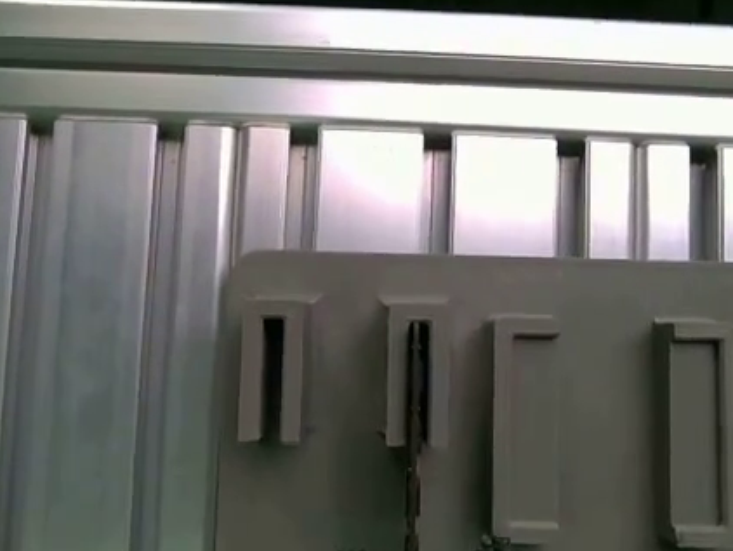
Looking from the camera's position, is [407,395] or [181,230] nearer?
[407,395]

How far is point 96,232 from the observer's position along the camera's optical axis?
0.647 feet

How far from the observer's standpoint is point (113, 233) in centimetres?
19.7

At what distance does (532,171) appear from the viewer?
0.202m

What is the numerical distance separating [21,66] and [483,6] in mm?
896

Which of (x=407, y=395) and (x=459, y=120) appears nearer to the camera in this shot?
(x=407, y=395)

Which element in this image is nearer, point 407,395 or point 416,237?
point 407,395

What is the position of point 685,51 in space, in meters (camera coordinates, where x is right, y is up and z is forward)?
(0.095, 0.067, 0.204)

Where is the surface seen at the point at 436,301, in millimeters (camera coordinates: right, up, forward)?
(19, -7, 189)

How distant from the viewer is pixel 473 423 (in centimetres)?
19.1

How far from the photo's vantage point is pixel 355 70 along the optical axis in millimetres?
203

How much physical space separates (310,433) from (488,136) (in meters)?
0.100

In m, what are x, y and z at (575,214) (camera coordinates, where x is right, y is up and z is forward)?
(0.062, 0.018, 0.204)

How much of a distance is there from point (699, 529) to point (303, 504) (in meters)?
0.105

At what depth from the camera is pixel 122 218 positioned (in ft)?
0.649

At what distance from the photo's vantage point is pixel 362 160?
0.657 feet

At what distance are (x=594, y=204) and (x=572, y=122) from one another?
0.082 feet

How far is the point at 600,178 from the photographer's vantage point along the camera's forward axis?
0.665ft

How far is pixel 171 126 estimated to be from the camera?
7.92 inches

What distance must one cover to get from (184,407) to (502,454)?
0.089 metres

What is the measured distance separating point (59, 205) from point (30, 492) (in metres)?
0.082
